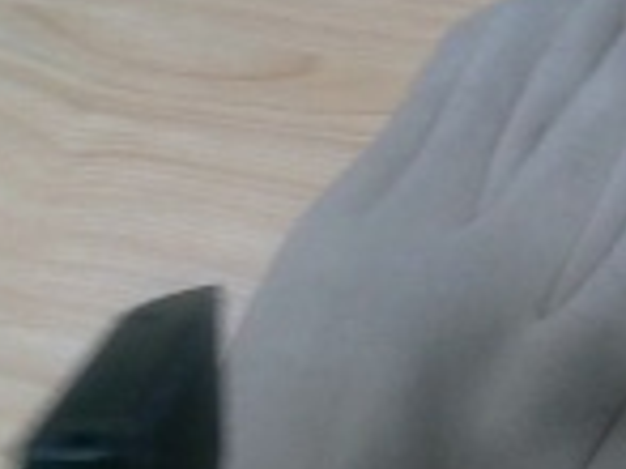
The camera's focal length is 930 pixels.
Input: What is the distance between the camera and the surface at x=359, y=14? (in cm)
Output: ~25.8 centimeters
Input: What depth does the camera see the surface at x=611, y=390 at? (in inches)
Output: ~4.9 inches
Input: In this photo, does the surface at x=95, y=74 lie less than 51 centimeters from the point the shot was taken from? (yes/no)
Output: Yes
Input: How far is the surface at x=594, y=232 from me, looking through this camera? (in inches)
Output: ~5.5 inches
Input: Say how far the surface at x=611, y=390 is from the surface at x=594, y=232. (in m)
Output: ~0.026 meters
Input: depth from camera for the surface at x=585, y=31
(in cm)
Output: ~18.2 centimeters
